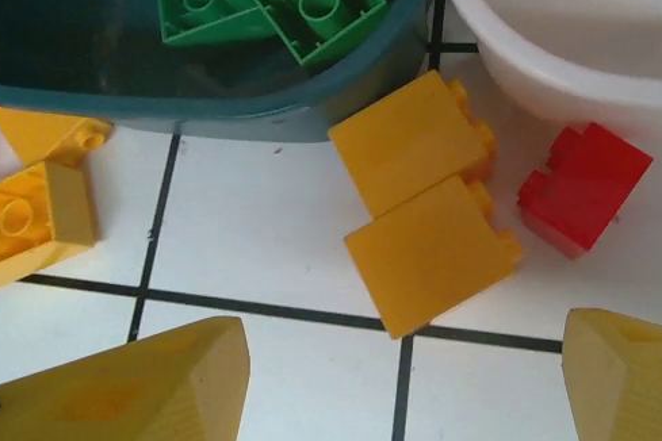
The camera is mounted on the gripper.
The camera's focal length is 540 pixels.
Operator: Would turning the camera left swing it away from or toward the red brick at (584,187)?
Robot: Away from
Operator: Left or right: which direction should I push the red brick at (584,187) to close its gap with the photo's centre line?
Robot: Left
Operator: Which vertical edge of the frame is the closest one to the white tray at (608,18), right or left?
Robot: Right
